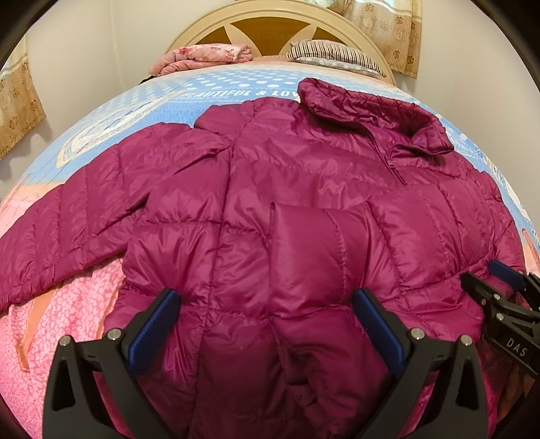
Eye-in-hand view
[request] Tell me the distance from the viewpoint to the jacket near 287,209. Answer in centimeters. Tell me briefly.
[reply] Somewhere near 11.3 centimetres.
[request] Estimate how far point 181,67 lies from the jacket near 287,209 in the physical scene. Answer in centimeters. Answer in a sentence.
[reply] It comes to 121.5 centimetres.
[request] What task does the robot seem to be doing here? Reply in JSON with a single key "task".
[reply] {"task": "handling or folding a maroon jacket on a bed"}
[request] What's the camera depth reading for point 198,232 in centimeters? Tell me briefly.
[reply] Roughly 11.2 centimetres from the viewpoint.
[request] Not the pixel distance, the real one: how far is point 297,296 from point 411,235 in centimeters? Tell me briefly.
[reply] Roughly 8.9 centimetres.
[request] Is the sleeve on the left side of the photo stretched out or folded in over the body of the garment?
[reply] Stretched out
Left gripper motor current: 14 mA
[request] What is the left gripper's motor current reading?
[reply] The left gripper's motor current reads 14 mA.
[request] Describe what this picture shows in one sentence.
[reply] A maroon padded jacket lies spread on a bed with a patterned cover, with black gripper fingers reaching in from the left and right and a curved headboard behind.
